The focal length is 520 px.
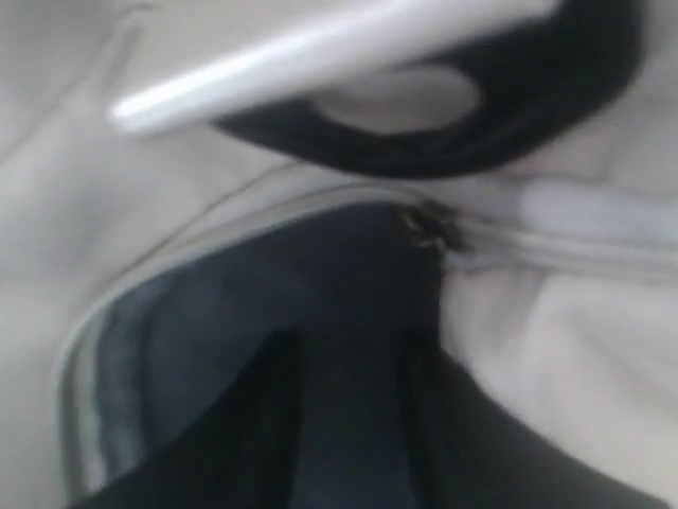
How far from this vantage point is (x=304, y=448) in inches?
4.79

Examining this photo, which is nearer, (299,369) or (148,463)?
(148,463)

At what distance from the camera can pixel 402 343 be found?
0.115 metres

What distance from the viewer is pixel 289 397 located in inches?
4.05

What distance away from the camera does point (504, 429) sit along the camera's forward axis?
0.076 metres

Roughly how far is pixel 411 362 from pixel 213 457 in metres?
0.043

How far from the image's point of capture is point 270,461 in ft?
0.277

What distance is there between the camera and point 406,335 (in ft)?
0.371

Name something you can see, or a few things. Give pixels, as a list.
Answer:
- white marker (319, 54)
- black oval ring (530, 118)

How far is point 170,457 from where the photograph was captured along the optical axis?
0.072 m

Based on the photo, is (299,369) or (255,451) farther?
(299,369)

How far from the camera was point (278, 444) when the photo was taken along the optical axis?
91 mm

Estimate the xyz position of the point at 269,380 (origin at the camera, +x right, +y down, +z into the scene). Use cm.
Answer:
(-1.2, 2.7, 9.4)

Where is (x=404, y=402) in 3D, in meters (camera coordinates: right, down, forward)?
(0.014, 0.035, 0.107)

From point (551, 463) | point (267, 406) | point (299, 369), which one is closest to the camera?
point (551, 463)
